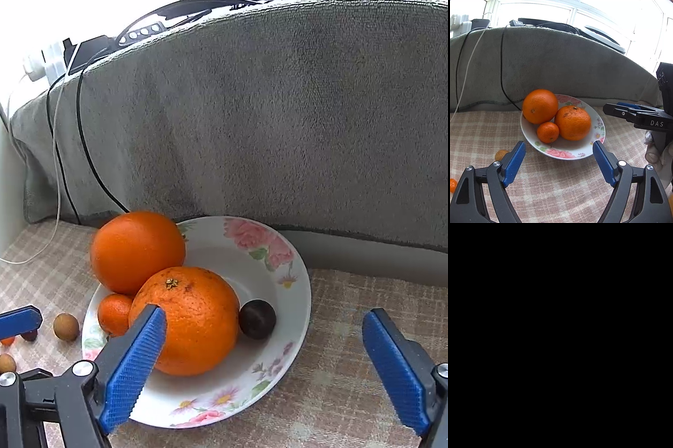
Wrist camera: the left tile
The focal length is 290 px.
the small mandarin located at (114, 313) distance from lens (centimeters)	17.9
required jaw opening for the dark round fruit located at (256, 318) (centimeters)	2.4
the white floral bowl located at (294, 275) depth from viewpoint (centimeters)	19.4
